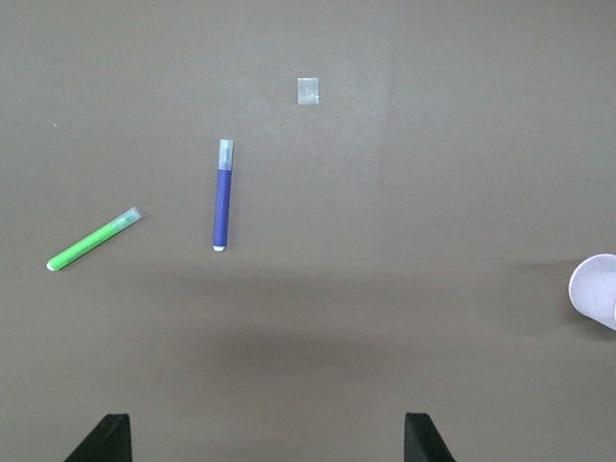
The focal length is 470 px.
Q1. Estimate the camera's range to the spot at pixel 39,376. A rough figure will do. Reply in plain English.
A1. The distance from the camera to the spot at pixel 39,376 is 59 cm.

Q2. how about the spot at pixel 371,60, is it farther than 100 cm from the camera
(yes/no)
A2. no

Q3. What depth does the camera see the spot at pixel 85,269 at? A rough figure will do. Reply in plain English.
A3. Measured from the camera, the spot at pixel 85,269 is 57 cm away.

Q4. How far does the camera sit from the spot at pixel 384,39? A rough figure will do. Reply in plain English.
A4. The z-distance from the camera to the spot at pixel 384,39 is 54 cm.

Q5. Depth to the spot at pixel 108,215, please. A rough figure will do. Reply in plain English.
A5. In this image, the depth of the spot at pixel 108,215 is roughly 56 cm.

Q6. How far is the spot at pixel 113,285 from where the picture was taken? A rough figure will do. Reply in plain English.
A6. In this image, the depth of the spot at pixel 113,285 is roughly 57 cm.

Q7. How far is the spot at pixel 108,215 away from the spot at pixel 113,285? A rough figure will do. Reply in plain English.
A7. The distance of the spot at pixel 108,215 from the spot at pixel 113,285 is about 9 cm.

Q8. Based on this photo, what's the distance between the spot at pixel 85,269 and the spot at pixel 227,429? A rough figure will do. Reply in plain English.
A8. A string stretched from the spot at pixel 85,269 to the spot at pixel 227,429 would measure 27 cm.

